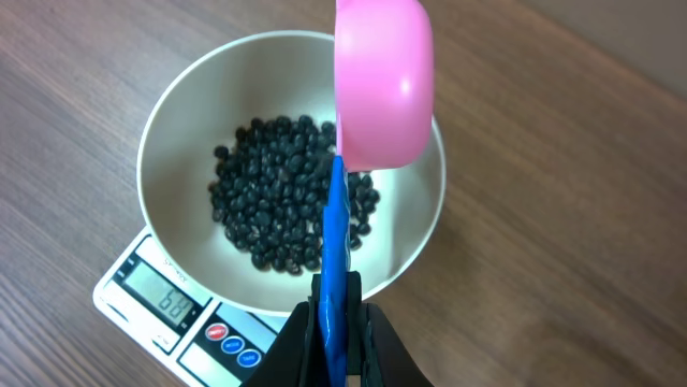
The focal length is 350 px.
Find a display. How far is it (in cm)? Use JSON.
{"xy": [144, 281], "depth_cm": 24.5}
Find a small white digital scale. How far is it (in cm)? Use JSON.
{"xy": [208, 339], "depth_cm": 23.7}
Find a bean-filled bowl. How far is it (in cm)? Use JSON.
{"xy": [244, 113], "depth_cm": 24.8}
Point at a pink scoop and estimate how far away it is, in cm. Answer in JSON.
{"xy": [382, 33], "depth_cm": 11.7}
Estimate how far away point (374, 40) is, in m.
0.117
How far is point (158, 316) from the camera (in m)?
0.240
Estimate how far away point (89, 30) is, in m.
0.324
